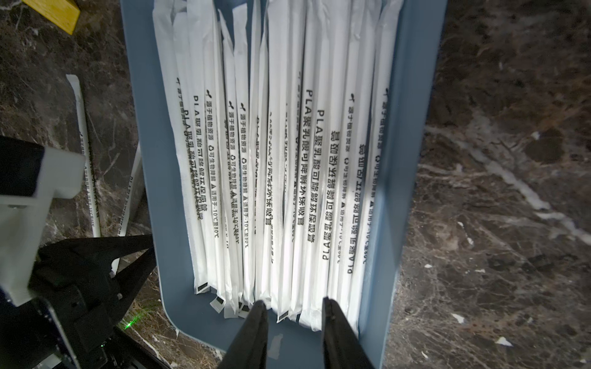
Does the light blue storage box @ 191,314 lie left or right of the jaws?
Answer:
Easy: left.
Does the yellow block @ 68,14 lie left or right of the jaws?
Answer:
Easy: left.
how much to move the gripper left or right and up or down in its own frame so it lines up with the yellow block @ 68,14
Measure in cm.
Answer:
Move the gripper 22 cm left and 14 cm up.
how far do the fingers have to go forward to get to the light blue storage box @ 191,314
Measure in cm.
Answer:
Still 6 cm.
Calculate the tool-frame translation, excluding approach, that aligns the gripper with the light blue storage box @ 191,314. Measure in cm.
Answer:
Go 10 cm left and 10 cm down.
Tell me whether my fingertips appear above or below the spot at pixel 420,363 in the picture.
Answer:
The fingertips appear above the spot at pixel 420,363 in the picture.
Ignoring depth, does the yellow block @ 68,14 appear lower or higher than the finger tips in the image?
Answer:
The yellow block @ 68,14 is higher in the image.
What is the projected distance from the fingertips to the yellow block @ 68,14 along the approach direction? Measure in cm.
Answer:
19 cm along the approach axis.
